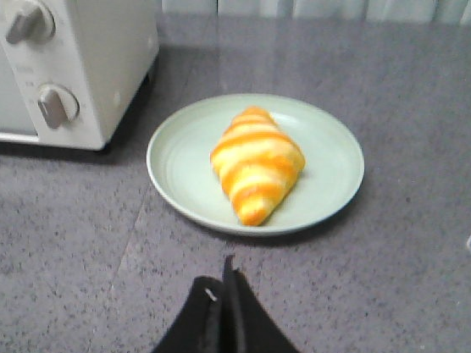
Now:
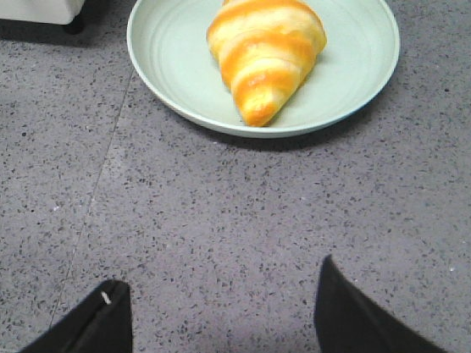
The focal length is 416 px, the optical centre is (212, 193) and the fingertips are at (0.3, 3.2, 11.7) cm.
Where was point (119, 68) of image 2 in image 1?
[138, 182]
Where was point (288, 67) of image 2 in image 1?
[275, 181]
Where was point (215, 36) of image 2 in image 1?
[217, 159]
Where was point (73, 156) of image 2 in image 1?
[97, 250]
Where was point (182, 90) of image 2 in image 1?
[190, 198]
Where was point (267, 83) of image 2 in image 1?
[259, 193]
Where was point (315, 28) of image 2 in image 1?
[295, 153]
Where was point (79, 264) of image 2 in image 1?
[98, 342]
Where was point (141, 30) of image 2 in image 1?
[158, 153]
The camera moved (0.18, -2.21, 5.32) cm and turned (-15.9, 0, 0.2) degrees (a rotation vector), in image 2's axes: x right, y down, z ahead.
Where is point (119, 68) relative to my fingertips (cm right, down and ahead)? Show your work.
Same point in image 1: (138, 182)
Lens distortion: small
Corrected for the turn = (138, 182) rotated by (15.9, 0, -0.2) degrees = (134, 63)
Disparity in x = 134 - 119 = 15 px
Pixels from centre = 134 - 212 = -78 px
Depth = (focal length * move right - pixels from centre * move ahead) / disparity = (416 * 0.18 - (-78) * 5.32) / 15 = (74.88 - (-414.96)) / 15 = 489.84 / 15 = 32.7 cm
Right of the camera = (x - centre x) * depth / focal length = (119 - 212) * 32.7 / 416 = -7.3 cm
Down from the camera = (y - centre y) * depth / focal length = (68 - 193) * 32.7 / 416 = -9.8 cm
From the fingertips = (right, down, depth) - fingertips = (-7.3, -9.8, 32.7) - (0.3, 3.2, 11.7) = (-7.6, -13.0, 21.0) cm
Between the fingers? no
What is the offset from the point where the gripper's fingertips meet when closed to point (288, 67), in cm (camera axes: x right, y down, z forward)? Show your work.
Same point in image 1: (275, 181)
Lens distortion: small
Corrected for the turn = (275, 181) rotated by (15.9, 0, -0.2) degrees = (278, 61)
Disparity in x = 278 - 288 = -10 px
Pixels from centre = 278 - 212 = 66 px
Depth = (focal length * move right - pixels from centre * move ahead) / disparity = (416 * 0.18 - 66 * 5.32) / (-10) = (74.88 - 351.12) / (-10) = -276.24 / (-10) = 27.6 cm
Right of the camera = (x - centre x) * depth / focal length = (288 - 212) * 27.6 / 416 = 5.0 cm
Down from the camera = (y - centre y) * depth / focal length = (67 - 193) * 27.6 / 416 = -8.4 cm
From the fingertips = (right, down, depth) - fingertips = (5.0, -8.4, 27.6) - (0.3, 3.2, 11.7) = (4.7, -11.6, 15.9) cm
Between the fingers? no
